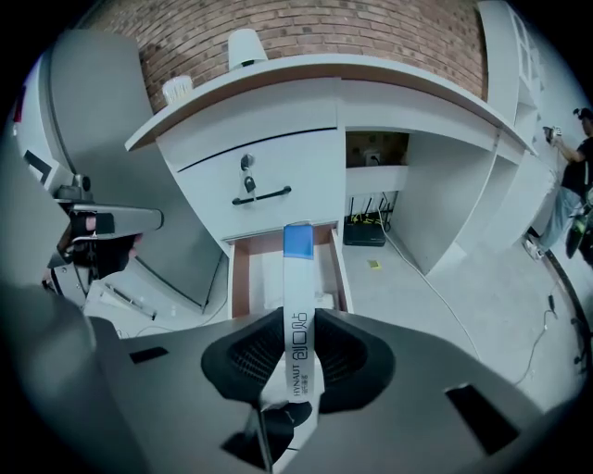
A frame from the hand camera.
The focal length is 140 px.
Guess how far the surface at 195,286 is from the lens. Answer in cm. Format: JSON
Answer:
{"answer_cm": 51.3}
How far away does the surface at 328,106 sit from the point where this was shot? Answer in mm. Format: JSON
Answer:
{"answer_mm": 183}
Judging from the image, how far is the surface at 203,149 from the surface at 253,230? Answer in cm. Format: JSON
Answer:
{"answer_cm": 19.9}
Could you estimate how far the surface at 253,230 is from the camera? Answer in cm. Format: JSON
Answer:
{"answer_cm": 32.4}
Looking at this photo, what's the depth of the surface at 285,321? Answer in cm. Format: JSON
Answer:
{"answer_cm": 9.6}
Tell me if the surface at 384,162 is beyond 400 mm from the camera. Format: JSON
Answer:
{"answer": true}
